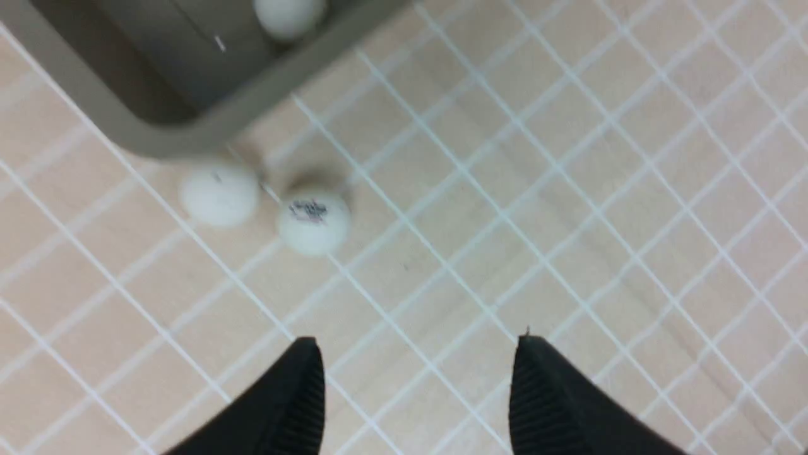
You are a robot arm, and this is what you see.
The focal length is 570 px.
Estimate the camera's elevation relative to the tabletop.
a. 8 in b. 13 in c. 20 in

b.

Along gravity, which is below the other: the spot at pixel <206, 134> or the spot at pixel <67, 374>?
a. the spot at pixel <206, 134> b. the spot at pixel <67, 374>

b.

